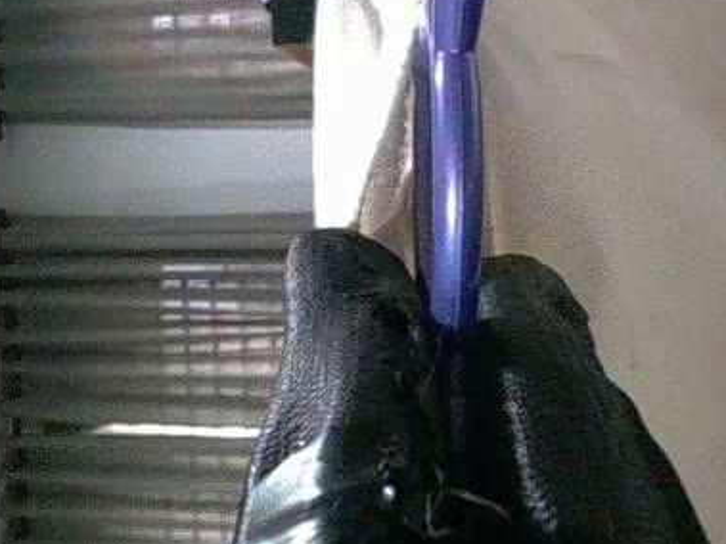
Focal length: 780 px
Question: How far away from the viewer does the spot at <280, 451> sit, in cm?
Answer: 6.3 cm

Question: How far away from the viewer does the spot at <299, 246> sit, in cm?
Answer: 8.7 cm

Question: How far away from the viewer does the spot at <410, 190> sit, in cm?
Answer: 10.0 cm

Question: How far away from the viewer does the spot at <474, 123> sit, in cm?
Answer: 8.4 cm

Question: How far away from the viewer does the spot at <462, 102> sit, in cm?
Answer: 8.4 cm

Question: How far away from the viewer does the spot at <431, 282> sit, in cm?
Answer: 8.3 cm

